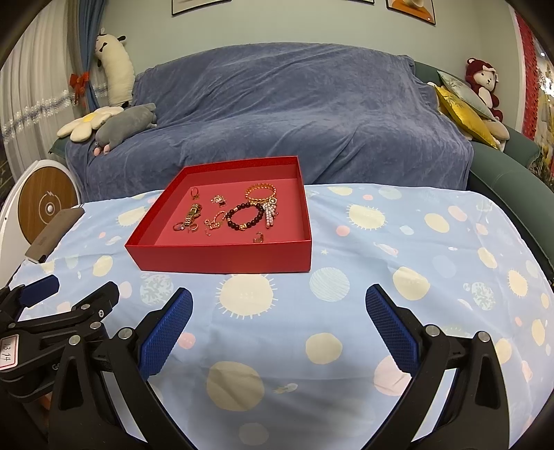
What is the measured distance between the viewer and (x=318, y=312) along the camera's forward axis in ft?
0.674

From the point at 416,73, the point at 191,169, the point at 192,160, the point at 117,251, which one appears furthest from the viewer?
the point at 416,73

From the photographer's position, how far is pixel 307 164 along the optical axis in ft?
2.553

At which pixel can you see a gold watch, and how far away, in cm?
(192, 214), 33.8 cm

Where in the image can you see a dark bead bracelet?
(244, 216)

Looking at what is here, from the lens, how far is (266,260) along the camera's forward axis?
232 mm

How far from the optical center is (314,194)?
1.232ft

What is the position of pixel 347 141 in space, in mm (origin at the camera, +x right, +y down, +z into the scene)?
(272, -320, 748)

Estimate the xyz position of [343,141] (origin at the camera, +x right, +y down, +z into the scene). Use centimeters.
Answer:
(25.6, -32.1, 74.7)

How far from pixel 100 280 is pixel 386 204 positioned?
495mm

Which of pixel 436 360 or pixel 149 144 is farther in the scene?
pixel 149 144

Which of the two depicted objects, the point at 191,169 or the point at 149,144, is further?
the point at 149,144

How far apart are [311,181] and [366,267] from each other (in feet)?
1.958

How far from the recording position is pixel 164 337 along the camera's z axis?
0.073 meters

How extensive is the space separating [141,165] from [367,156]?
38.02 inches

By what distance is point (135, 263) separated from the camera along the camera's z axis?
0.247 meters

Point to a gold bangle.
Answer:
[260, 193]

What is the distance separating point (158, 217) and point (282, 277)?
226 mm

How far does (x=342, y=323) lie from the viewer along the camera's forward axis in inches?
7.58

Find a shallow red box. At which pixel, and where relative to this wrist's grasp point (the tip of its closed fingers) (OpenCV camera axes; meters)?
(221, 258), offset (-0.063, 0.001, 0.103)

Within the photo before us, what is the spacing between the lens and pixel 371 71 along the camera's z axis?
98.8 cm
